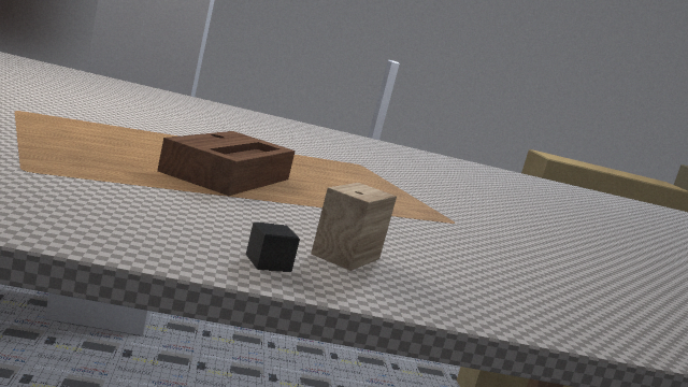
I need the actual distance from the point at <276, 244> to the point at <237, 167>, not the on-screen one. 224 mm.
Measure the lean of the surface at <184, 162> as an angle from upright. 0 degrees.
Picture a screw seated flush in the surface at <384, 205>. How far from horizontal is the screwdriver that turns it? 1 degree.
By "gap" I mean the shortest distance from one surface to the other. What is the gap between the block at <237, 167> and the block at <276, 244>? 186 mm.
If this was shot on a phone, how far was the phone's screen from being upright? 12 degrees.
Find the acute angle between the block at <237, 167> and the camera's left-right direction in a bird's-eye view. 70 degrees.
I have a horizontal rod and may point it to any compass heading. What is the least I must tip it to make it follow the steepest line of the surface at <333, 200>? 90 degrees.
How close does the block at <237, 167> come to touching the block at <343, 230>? 155 mm.
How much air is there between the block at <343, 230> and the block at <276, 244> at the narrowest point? 44 mm.
